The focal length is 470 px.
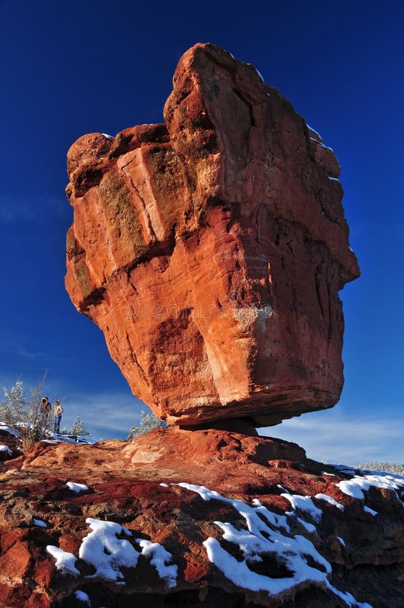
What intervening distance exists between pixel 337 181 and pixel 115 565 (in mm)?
13264

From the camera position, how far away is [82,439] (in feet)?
68.3

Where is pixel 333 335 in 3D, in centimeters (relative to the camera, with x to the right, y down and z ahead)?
(377, 90, 1350)

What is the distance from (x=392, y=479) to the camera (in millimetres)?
13258

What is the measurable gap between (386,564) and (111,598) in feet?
22.3

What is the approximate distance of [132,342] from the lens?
44.3 ft

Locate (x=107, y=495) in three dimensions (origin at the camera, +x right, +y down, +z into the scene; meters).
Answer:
(-1.39, 2.81, 6.90)

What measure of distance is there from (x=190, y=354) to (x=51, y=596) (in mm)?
7959

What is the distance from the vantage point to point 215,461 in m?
10.6

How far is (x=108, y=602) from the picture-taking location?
493 cm

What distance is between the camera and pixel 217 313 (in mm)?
11297

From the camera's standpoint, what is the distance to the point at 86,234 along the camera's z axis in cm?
1428

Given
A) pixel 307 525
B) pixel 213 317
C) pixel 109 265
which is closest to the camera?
pixel 307 525

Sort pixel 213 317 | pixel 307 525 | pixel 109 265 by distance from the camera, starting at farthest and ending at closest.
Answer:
1. pixel 109 265
2. pixel 213 317
3. pixel 307 525

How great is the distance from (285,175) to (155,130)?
3.74 meters

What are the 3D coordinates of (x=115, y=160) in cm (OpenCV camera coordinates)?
(-247, -409, 1339)

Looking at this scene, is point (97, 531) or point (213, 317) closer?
point (97, 531)

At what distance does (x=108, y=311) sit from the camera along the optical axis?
579 inches

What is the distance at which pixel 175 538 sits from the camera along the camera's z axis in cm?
593

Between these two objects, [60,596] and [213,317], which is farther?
[213,317]

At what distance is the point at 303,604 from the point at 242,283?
257 inches

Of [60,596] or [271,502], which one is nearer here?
[60,596]

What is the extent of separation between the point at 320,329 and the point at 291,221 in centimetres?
304
